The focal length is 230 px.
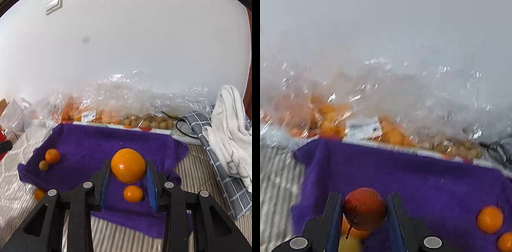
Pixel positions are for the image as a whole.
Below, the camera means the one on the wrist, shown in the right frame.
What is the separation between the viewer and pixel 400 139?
1.304 feet

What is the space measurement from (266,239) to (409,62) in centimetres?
36.8

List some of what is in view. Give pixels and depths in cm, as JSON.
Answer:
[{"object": "red fruit", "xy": [365, 207], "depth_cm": 11.3}]

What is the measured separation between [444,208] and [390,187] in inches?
3.36

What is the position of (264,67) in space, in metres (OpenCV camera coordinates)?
(-0.192, -0.098, 0.325)

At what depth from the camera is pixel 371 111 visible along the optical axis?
1.318ft

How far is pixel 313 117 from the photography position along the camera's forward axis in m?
0.37

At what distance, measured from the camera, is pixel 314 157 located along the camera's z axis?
0.28 m

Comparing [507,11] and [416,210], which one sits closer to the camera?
[416,210]

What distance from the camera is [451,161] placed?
1.214 feet

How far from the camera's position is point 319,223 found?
0.09 m

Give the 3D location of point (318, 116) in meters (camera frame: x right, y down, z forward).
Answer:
(-0.112, -0.016, 0.379)

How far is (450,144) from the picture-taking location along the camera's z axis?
440mm

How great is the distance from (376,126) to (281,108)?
161mm

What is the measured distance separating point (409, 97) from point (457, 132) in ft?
0.38

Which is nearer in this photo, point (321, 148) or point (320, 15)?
point (321, 148)

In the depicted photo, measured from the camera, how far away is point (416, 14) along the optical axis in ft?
1.30
